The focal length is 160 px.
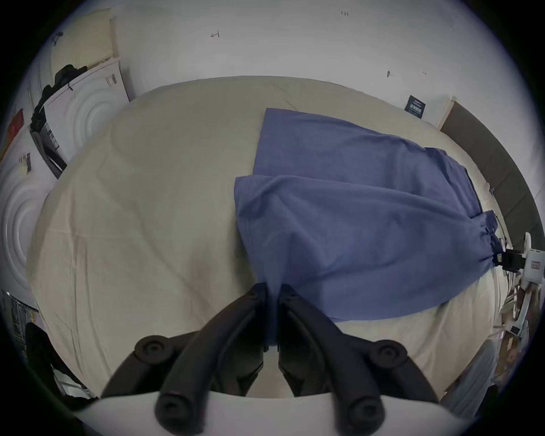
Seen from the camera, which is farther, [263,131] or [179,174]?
[263,131]

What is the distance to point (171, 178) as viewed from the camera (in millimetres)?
177

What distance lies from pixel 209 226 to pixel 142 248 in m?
0.082

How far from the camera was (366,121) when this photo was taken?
0.317m

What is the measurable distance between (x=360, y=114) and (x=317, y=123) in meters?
0.213

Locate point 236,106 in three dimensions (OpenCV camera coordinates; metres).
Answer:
(-0.083, -0.254, 0.300)

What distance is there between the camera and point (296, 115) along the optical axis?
0.868 ft

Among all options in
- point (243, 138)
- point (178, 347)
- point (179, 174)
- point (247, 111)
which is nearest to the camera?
point (178, 347)

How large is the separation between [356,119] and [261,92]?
274mm

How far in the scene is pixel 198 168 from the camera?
18.7cm

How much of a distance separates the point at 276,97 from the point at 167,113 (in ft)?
0.950

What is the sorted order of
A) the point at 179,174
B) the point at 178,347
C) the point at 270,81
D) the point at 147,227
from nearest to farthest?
the point at 178,347 → the point at 147,227 → the point at 179,174 → the point at 270,81

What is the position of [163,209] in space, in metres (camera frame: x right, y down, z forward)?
(-0.123, -0.011, 0.154)

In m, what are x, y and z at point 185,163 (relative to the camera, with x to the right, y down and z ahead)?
(-0.120, -0.076, 0.192)

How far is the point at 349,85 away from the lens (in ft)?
2.115

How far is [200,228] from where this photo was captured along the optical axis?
14.8 centimetres

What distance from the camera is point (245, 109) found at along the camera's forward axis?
28.6cm

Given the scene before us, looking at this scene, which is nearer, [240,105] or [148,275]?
[148,275]

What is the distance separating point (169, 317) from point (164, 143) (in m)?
0.265

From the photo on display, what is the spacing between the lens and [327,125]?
10.03 inches

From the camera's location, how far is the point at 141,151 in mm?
214

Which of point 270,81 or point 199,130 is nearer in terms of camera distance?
point 199,130

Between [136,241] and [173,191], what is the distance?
0.243 ft
